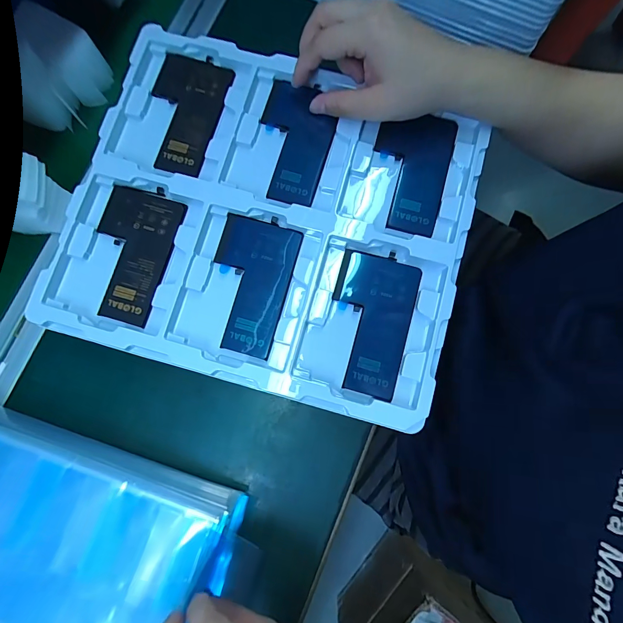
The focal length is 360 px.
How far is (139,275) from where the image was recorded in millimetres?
296

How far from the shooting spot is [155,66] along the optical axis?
33.2cm

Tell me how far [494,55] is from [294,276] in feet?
0.739

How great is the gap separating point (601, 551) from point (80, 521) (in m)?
0.313

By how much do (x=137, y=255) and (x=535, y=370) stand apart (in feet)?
0.987

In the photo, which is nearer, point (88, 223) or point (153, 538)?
point (153, 538)

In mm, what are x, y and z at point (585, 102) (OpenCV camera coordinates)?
(210, -160, 277)

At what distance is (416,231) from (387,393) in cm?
13.4

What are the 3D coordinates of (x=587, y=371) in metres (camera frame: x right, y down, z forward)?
(0.144, 0.031, 0.189)

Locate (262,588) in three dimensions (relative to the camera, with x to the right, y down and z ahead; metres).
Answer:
(-0.038, 0.219, 0.286)

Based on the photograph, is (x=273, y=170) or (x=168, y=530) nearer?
(x=168, y=530)

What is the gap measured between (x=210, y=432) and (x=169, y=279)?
5.25 inches

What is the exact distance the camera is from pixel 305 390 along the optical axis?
0.274m

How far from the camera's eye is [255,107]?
32.0cm

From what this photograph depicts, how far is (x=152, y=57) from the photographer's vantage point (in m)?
0.332

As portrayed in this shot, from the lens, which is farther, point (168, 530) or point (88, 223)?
point (88, 223)

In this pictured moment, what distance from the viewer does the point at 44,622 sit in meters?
0.245

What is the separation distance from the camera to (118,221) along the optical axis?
30.4cm

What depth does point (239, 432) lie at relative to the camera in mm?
308

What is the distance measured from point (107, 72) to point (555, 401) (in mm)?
469

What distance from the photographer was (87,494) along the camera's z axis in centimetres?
26.3
